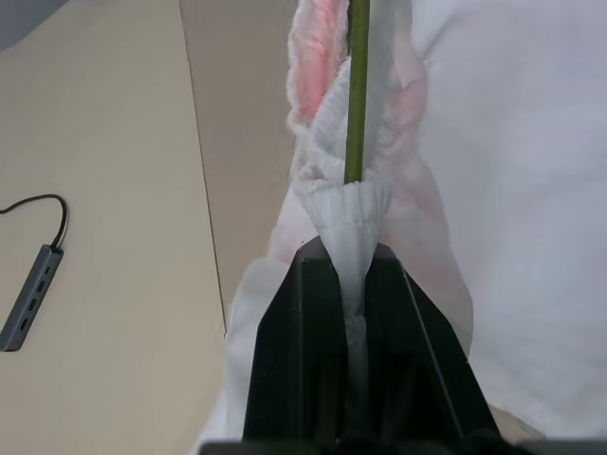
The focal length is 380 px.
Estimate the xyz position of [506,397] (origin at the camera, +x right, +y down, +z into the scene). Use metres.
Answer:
(0.105, 0.089, 0.192)

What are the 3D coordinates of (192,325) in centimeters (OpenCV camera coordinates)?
(-8.7, 7.7, 28.8)

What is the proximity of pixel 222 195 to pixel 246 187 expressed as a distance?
0.081 feet

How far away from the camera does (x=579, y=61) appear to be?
0.219 metres

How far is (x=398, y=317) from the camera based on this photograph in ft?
0.209

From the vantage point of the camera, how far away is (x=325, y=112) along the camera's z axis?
8.9 cm

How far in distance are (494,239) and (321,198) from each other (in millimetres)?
177

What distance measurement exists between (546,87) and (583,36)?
0.119 feet

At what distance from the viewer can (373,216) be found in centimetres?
7.2

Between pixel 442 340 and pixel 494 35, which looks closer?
pixel 442 340

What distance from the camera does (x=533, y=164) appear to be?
0.215 meters

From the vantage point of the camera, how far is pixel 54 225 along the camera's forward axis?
43.1 cm

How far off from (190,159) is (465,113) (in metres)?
0.247

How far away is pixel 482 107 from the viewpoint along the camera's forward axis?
21.9cm

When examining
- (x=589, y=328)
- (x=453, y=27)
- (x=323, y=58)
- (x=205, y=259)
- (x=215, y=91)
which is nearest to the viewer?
(x=323, y=58)

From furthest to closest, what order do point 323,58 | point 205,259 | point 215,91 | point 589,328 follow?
1. point 215,91
2. point 205,259
3. point 589,328
4. point 323,58

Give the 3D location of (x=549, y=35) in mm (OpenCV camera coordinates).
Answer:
(151, -119, 228)

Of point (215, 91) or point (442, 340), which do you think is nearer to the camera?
point (442, 340)

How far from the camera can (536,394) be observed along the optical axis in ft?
0.617

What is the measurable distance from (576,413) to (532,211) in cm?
10.5

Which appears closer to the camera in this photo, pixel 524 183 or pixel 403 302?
pixel 403 302

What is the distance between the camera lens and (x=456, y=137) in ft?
0.721

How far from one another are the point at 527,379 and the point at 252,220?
0.209m
